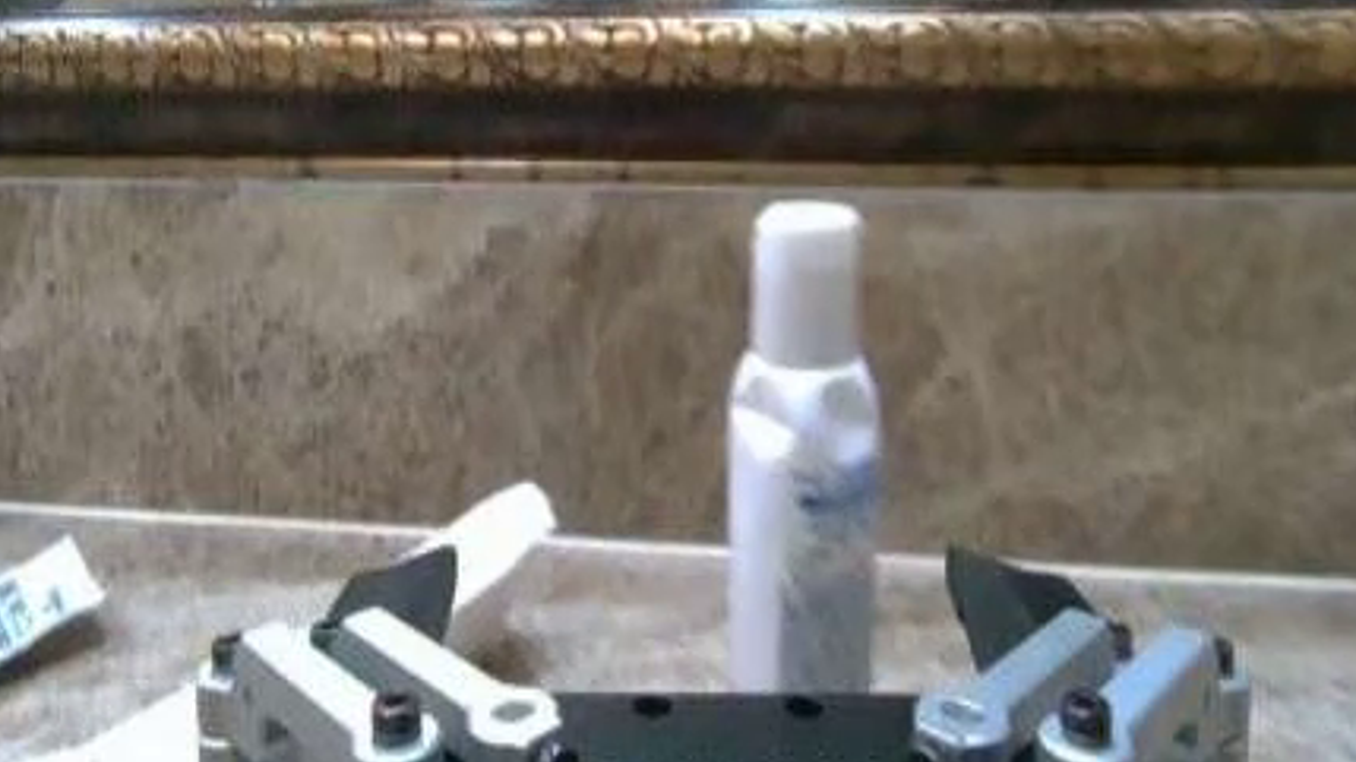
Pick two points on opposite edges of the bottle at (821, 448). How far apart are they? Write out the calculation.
Real span ≈ 3.8 cm
Opposite edges: (731, 448), (880, 448)
Span in the image = 880 - 731 = 149 px
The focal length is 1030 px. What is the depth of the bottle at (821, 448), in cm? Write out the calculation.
Depth = focal length * real span / span in the image = 1030 * 3.8 / 149 = 26.3 cm
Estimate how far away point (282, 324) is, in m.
0.472
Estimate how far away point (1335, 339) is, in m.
0.412
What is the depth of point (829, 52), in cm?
41.3
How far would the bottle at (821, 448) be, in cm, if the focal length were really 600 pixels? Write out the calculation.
Depth = focal length * real span / span in the image = 600 * 3.8 / 149 = 15.3 cm
